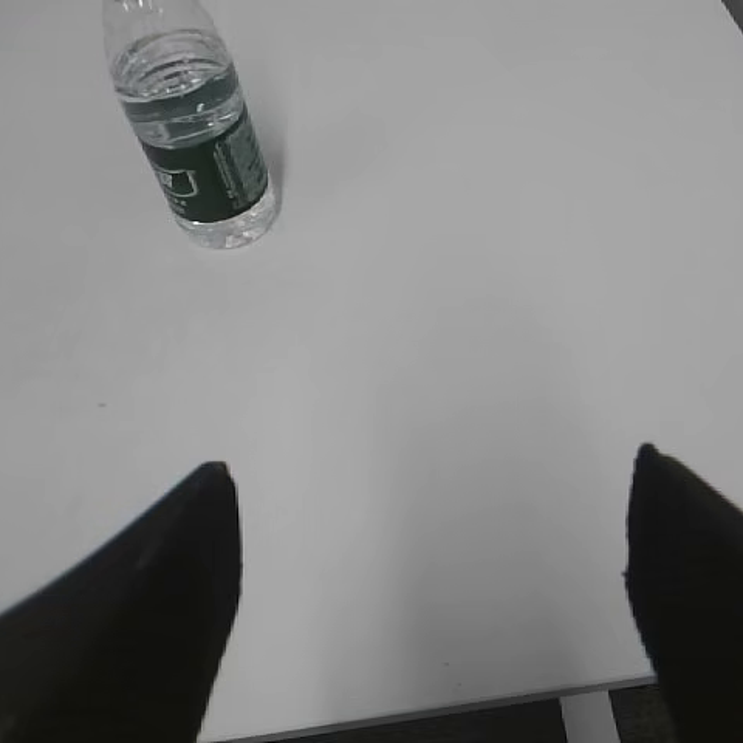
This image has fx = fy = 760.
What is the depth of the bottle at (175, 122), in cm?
38.0
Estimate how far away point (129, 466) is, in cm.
37.0
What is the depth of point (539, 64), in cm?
54.1
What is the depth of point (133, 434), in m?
0.38
